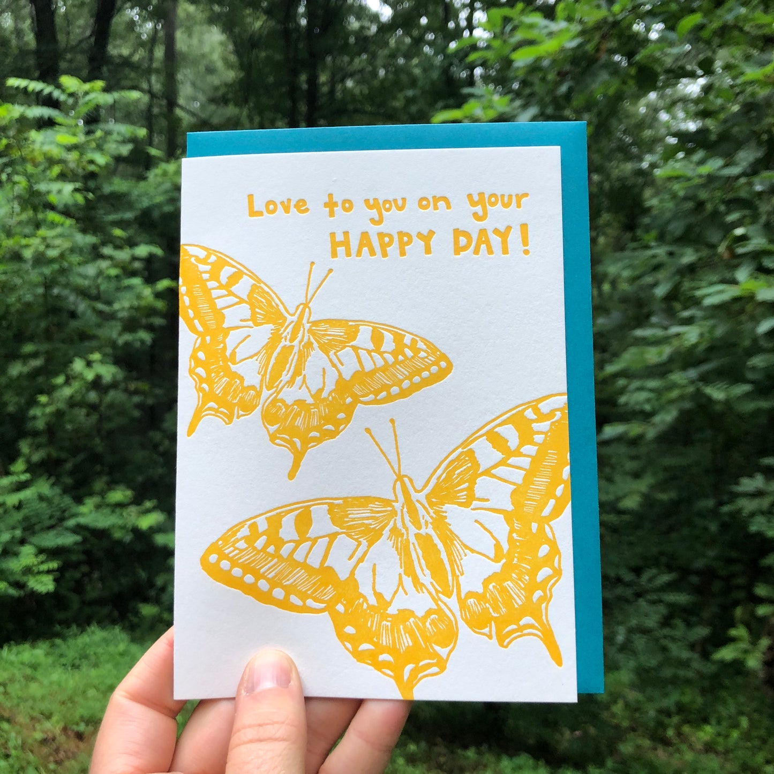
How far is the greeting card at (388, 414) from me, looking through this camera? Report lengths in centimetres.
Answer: 22.6
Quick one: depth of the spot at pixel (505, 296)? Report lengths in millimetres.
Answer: 228
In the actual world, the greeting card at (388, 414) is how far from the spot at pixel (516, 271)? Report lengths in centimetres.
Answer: 6.1
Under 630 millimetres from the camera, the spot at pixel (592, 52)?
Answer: yes
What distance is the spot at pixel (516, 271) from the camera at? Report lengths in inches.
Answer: 9.0
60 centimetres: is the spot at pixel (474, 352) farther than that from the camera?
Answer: no
